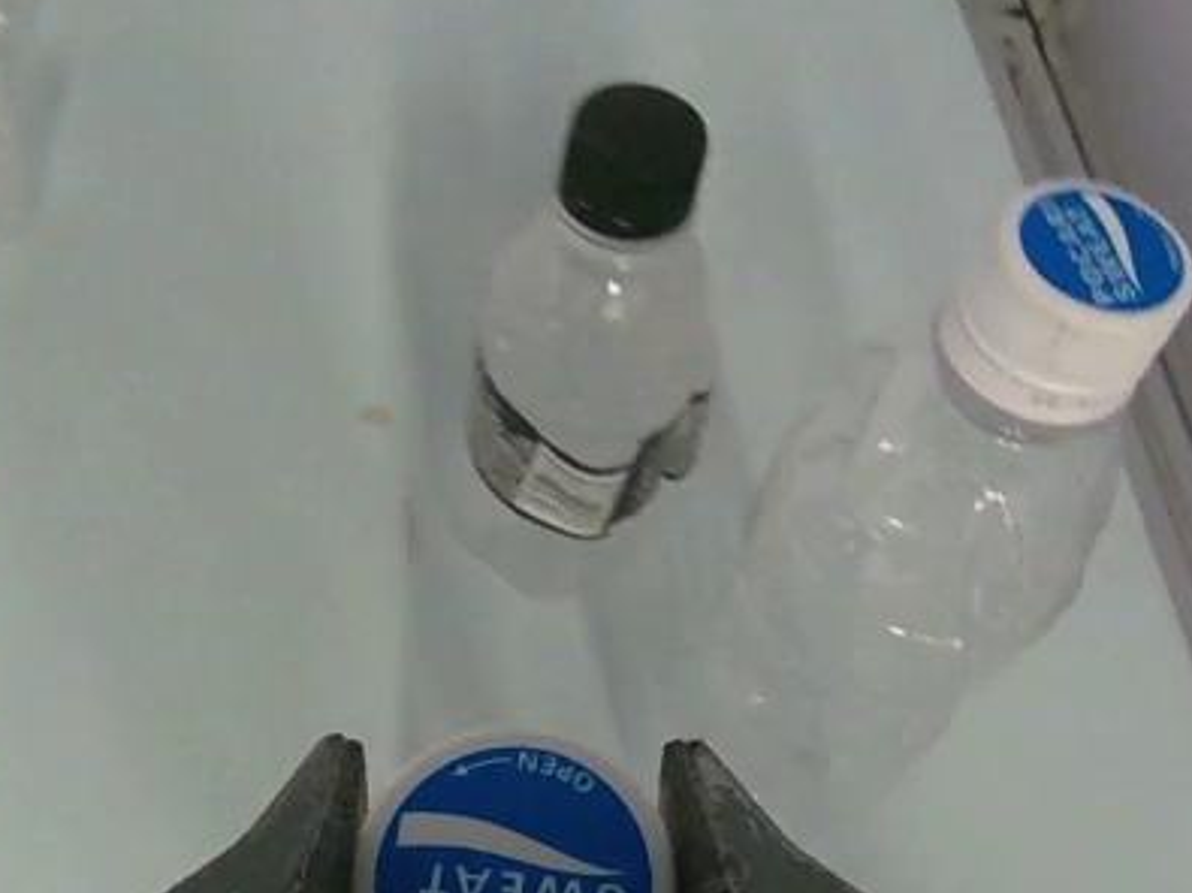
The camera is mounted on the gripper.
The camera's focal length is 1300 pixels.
In the OpenGL convention, where the camera looks down the negative z axis, which object has the more negative z value, the blue-topped cap @ 511,852 or the white cap @ 1072,303?
the white cap
Panning a tight window horizontally from the blue-topped cap @ 511,852 toward the white cap @ 1072,303: is that a pan to the left or right?
right
Does the white cap @ 1072,303 come before or after the image centre in a right-to-left scan?
before
